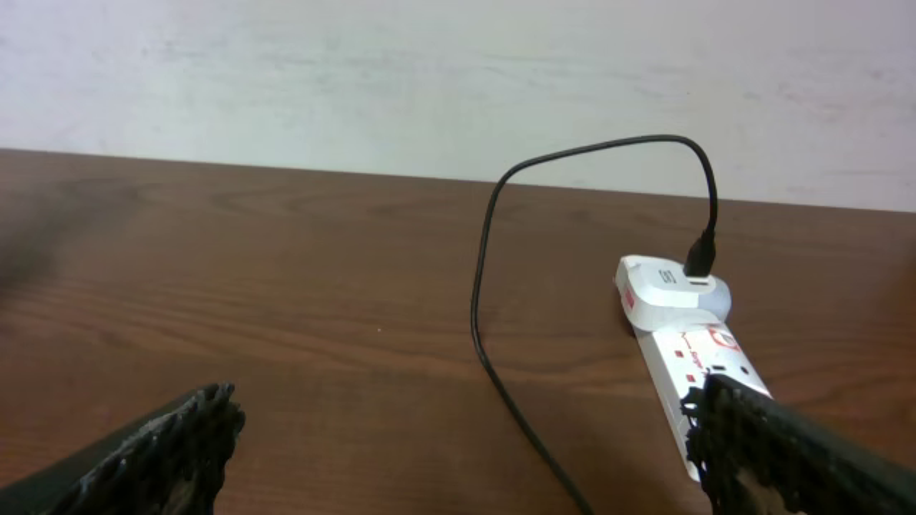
[request] Tell the distance of the fingers tips to the white power strip at column 676, row 305.
[reply] 272 mm
